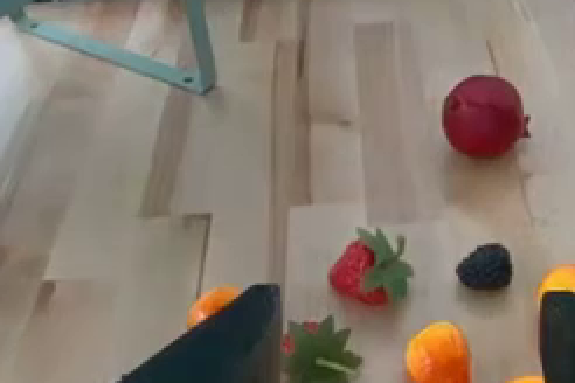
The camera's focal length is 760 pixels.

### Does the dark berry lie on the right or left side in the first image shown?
Right

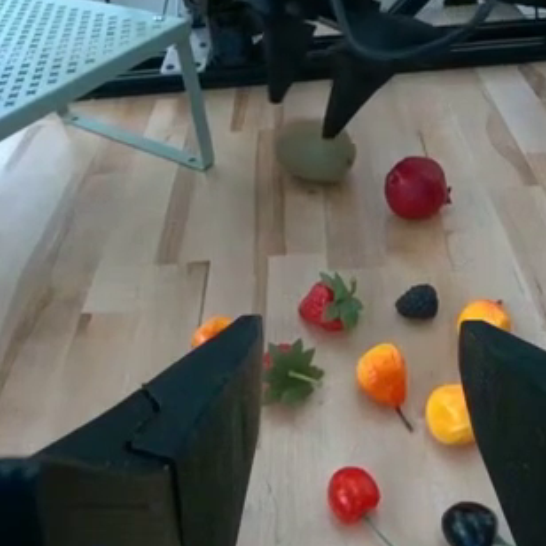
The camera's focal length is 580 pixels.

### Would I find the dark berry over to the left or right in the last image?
Right

